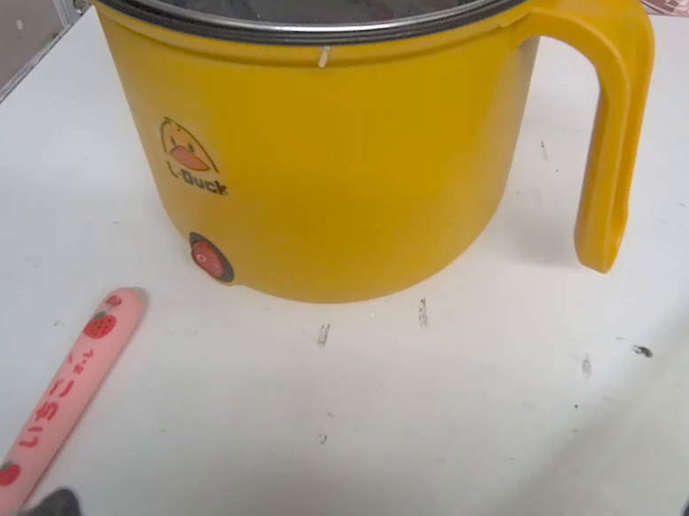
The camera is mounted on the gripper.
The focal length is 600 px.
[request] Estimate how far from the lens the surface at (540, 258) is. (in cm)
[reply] 25.5 cm
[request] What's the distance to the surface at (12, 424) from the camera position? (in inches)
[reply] 8.6 in
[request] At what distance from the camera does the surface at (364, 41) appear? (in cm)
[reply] 14.3 cm
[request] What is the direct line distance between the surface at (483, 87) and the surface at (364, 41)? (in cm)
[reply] 4.5 cm
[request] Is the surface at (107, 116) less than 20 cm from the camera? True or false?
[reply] false
